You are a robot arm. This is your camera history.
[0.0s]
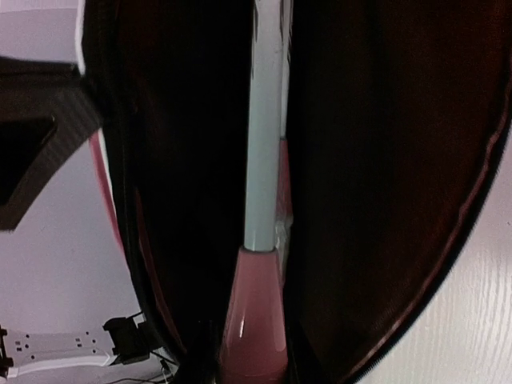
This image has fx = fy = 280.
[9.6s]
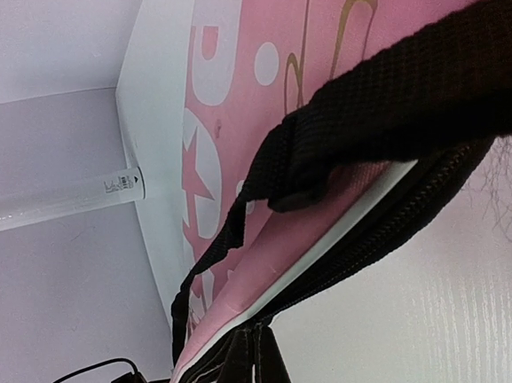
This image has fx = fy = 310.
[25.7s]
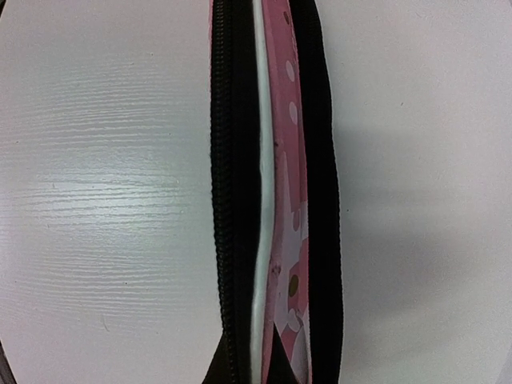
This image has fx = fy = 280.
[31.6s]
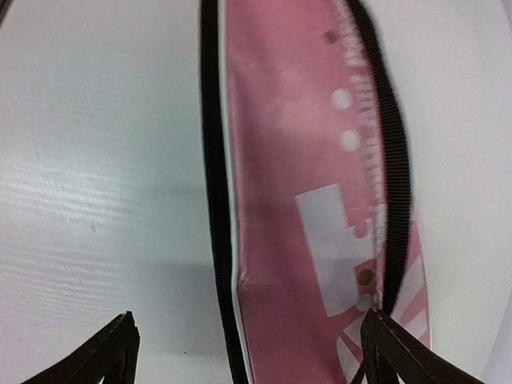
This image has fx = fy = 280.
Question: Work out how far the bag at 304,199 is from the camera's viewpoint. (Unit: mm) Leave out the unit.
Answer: 179

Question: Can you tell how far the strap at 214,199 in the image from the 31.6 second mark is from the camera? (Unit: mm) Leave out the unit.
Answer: 171

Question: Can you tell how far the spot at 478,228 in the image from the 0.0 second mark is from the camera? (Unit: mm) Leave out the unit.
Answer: 109

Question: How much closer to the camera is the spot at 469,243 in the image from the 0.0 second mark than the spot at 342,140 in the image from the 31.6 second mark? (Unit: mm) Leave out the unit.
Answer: 73

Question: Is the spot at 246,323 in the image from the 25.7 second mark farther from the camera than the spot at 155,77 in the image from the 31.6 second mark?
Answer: no

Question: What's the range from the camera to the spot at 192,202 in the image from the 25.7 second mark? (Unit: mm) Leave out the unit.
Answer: 197

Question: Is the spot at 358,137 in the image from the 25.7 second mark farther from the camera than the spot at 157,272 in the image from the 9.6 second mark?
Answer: no

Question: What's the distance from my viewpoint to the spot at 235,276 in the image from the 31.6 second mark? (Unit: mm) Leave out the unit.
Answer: 173

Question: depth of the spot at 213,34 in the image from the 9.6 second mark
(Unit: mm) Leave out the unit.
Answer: 236

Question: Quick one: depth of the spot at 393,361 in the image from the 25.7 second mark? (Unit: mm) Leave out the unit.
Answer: 224

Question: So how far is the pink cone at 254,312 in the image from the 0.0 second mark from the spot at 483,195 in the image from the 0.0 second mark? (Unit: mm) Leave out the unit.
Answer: 119

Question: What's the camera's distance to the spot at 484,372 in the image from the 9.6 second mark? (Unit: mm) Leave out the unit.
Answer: 99

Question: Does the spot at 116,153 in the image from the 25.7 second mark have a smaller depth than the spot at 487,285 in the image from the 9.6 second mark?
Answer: no

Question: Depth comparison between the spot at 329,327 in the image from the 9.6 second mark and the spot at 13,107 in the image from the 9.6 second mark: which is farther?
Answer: spot at 13,107 in the image from the 9.6 second mark

